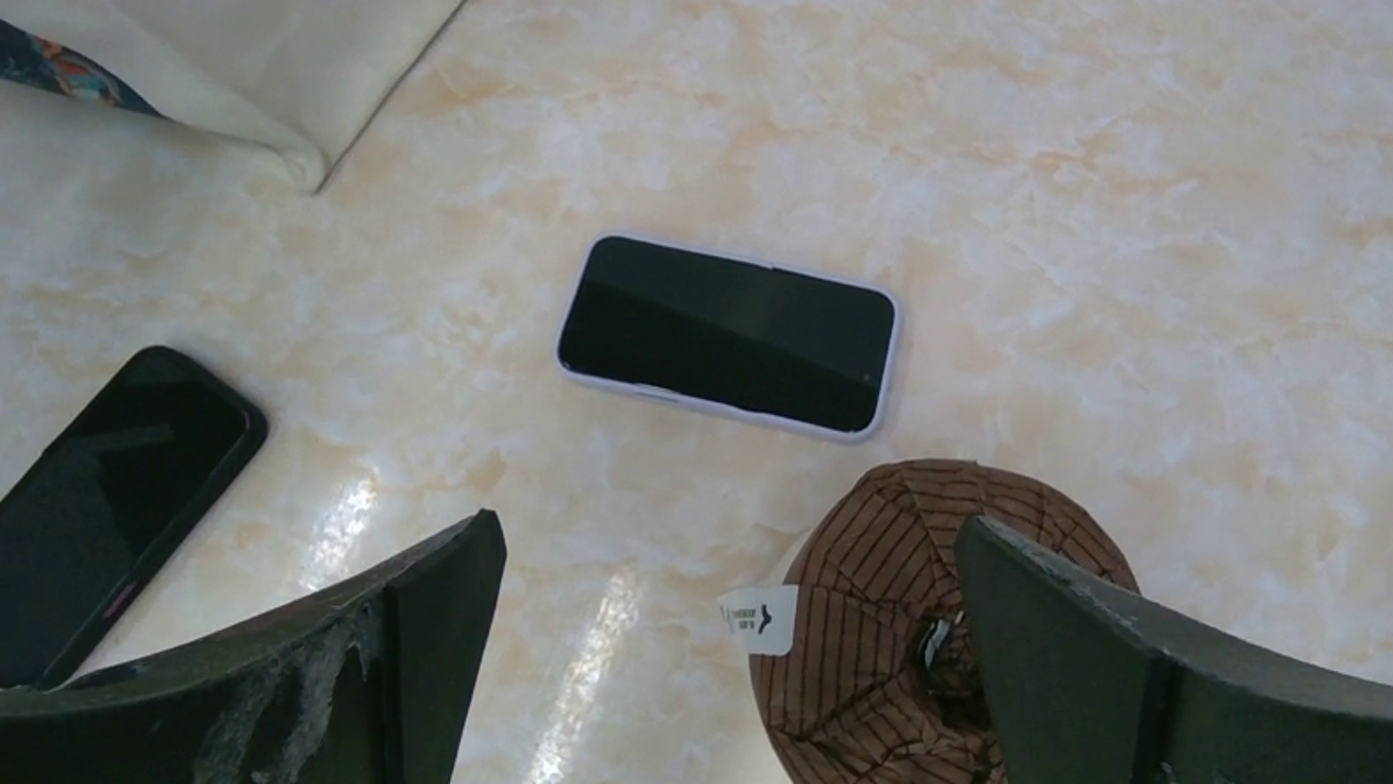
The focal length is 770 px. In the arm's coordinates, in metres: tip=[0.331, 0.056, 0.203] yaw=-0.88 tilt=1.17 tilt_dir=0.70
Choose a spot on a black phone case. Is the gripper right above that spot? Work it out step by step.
Black phone case: pixel (90, 631)
Spot straight below the gripper: (740, 584)
Error right in the image ≈ -0.284 m
Error up in the image ≈ -0.011 m
Image right, in the arm's axes = (cos(yaw), sin(yaw)) = (cos(-0.88), sin(-0.88)) = (0.637, -0.771)
Image up, in the arm's axes = (-sin(yaw), cos(yaw)) = (0.771, 0.637)
Move = error right · image right + error up · image up = -0.284 · (0.637, -0.771) + (-0.011) · (0.771, 0.637) = (-0.189, 0.212) m
New position = tip + move = (0.331, 0.056) + (-0.189, 0.212) = (0.142, 0.268) m
Length of the move = √((-0.189)² + 0.212²) = 0.284 m
Lined up (within 0.02 m)? 0.284 ≥ 0.02, so no
